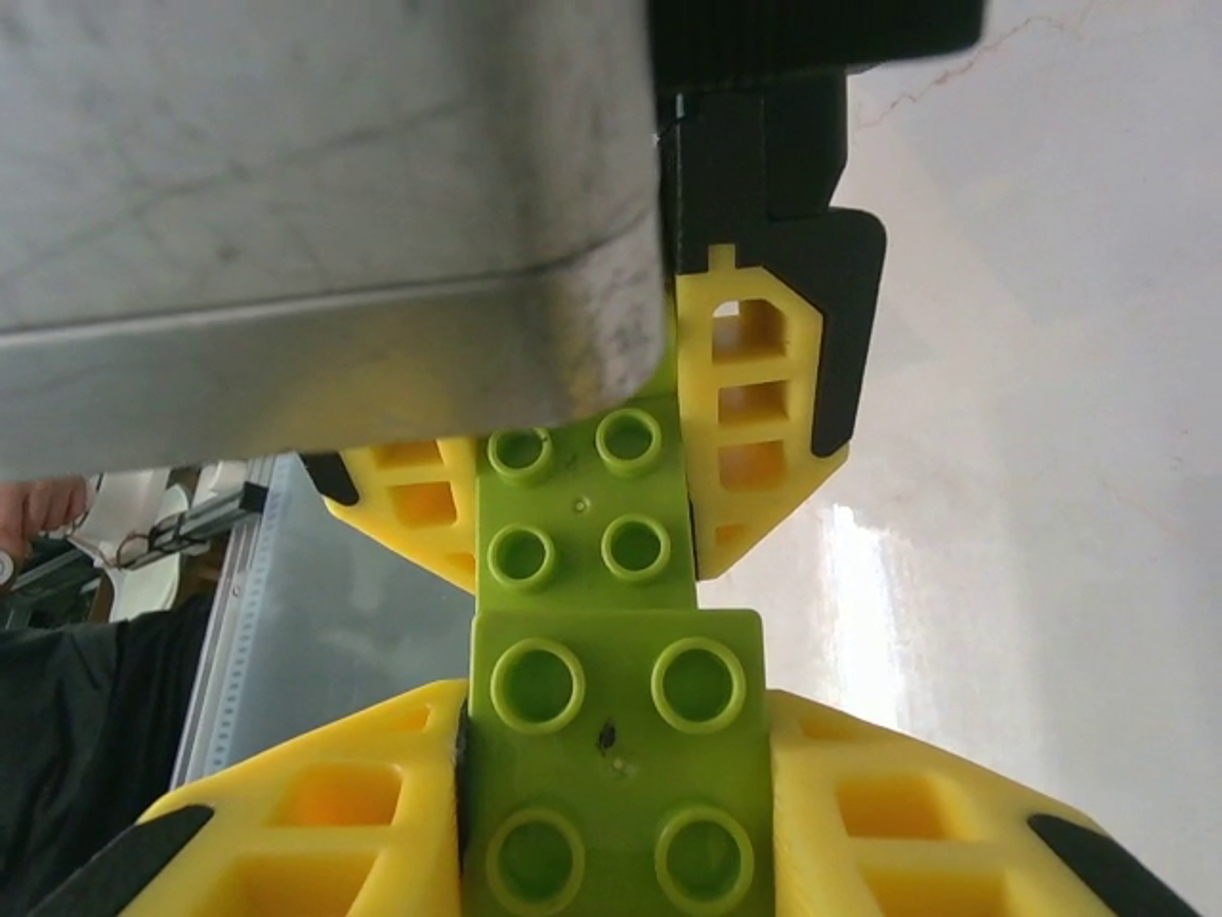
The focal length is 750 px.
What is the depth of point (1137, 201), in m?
0.282
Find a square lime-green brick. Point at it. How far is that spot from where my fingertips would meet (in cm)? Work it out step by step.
Where the fingertips would meet: at (618, 727), depth ~ 9.4 cm
Square lime-green brick: at (600, 772), depth ~ 7.6 cm
Ahead = object depth - fingertip depth = 7.6 - 9.4 = -1.8 cm
Right of the fingertips ~ -0.2 cm
Down from the fingertips ~ -0.2 cm
Distance = sqrt(ahead**2 + right**2 + down**2) = sqrt((-1.8)**2 + (-0.2)**2 + (-0.2)**2) = 1.8 cm
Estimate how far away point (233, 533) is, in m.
0.801
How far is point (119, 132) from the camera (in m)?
0.026
